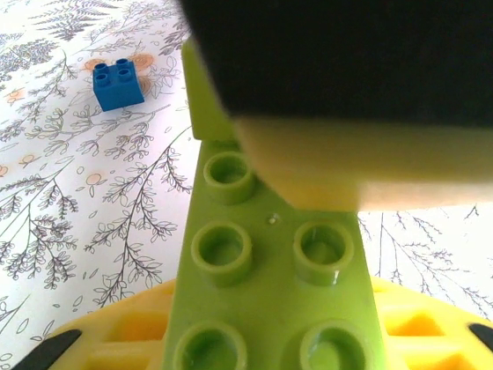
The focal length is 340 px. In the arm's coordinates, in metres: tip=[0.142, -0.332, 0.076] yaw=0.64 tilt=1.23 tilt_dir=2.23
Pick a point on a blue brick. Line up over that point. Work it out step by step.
Blue brick: pixel (116, 84)
Going straight down, the gripper lands at: (273, 290)
Gap right in the image ≈ -0.114 m
Gap up in the image ≈ 0.176 m
Image right, in the arm's axes = (cos(yaw), sin(yaw)) = (cos(0.64), sin(0.64)) = (0.802, 0.597)
Image up, in the arm's axes = (-sin(yaw), cos(yaw)) = (-0.597, 0.802)
Move = gap right × image right + gap up × image up = -0.114 × (0.802, 0.597) + 0.176 × (-0.597, 0.802) = (-0.197, 0.073) m
Target = tip + move = (0.142, -0.332) + (-0.197, 0.073) = (-0.055, -0.259) m
Distance to move = √((-0.197)² + 0.073²) = 0.210 m
Lined up to begin with (within 0.02 m)? 0.210 ≥ 0.02, so no
